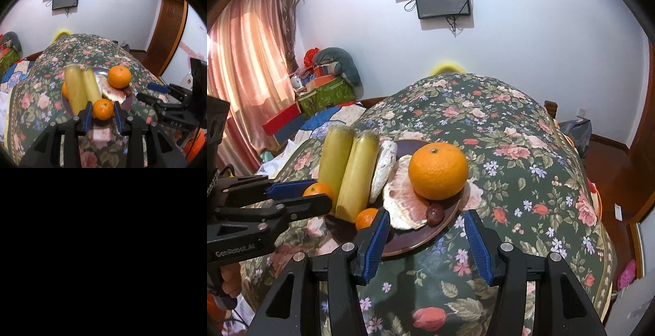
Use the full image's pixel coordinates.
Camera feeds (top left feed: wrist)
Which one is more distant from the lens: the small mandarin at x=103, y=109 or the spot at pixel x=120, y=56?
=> The spot at pixel x=120, y=56
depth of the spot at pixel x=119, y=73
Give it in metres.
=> Around 0.199 metres
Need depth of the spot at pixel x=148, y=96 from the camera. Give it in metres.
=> Around 0.126 metres
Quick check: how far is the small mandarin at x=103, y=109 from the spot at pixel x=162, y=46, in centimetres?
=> Around 213.1 centimetres
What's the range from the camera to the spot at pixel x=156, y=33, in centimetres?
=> Around 141.1 centimetres
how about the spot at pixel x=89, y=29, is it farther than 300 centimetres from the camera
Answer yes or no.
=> No
